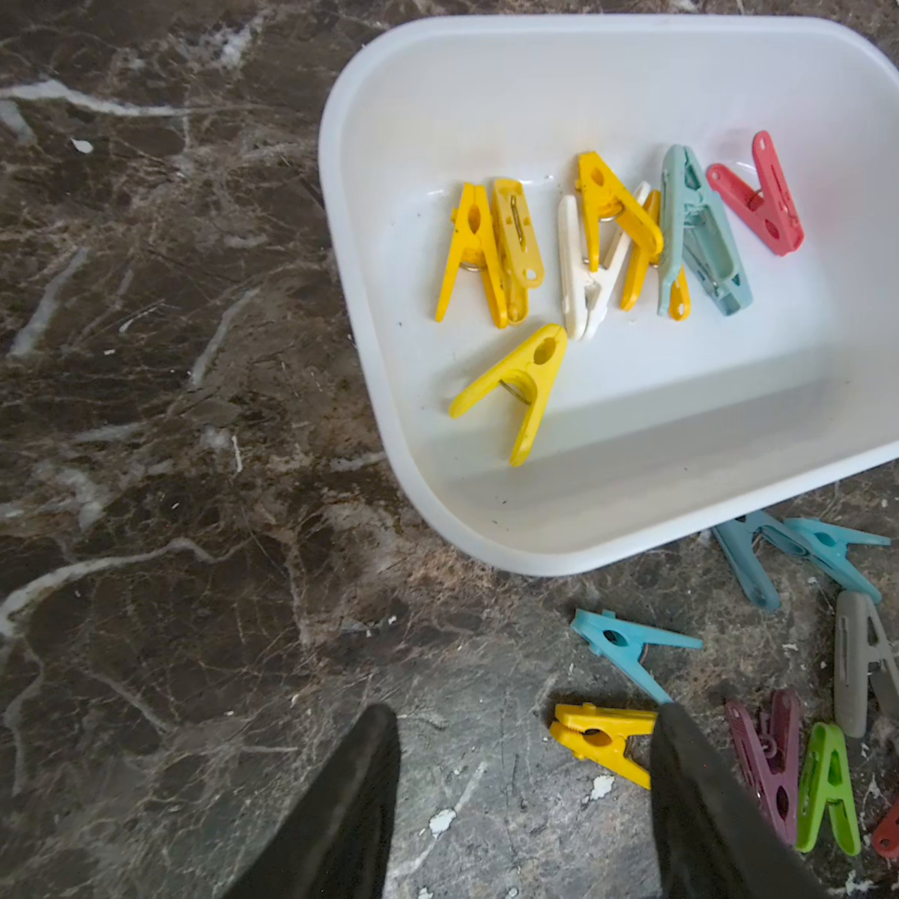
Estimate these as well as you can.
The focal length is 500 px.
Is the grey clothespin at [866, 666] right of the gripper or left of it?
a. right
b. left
a. right

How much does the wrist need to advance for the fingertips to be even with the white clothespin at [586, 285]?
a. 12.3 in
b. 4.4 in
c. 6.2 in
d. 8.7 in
c. 6.2 in

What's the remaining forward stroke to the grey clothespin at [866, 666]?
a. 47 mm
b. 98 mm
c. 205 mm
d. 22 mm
b. 98 mm

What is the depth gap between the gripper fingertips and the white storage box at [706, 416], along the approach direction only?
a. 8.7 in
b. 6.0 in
b. 6.0 in

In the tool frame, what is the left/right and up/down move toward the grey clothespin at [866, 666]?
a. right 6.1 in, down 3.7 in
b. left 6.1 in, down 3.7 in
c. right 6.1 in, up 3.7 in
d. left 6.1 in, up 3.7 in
a. right 6.1 in, down 3.7 in

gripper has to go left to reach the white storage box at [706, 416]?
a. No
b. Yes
a. No

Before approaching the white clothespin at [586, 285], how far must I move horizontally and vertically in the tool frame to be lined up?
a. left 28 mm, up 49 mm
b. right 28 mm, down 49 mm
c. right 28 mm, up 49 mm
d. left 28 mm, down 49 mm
c. right 28 mm, up 49 mm

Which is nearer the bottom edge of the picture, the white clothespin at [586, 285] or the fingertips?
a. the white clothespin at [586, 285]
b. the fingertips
b. the fingertips

